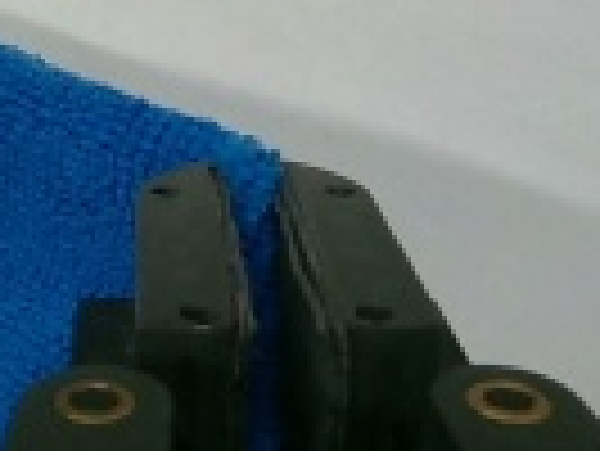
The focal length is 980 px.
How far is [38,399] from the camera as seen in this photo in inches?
2.68

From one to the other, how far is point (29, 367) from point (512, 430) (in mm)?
59

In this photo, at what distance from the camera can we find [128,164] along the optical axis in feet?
0.374

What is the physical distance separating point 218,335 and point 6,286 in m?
0.050

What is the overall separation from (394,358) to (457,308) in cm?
5.5

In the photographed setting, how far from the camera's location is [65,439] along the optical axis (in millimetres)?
64

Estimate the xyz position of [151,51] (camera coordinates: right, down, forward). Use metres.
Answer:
(-0.024, -0.028, 0.154)

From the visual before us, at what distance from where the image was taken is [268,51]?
15.0 centimetres

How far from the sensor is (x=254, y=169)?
0.349 feet

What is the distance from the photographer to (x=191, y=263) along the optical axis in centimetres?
8.3

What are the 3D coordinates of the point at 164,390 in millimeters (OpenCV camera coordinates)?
(-10, 12, 71)

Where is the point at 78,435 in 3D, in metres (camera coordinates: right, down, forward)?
(-0.015, 0.014, 0.065)

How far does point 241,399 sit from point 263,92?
0.078 metres

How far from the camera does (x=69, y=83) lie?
0.403 feet

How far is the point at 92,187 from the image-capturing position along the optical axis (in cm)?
11.5

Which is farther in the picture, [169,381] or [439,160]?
[439,160]

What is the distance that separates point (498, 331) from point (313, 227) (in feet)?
0.148

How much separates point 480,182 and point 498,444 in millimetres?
73

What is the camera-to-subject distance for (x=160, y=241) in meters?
0.086
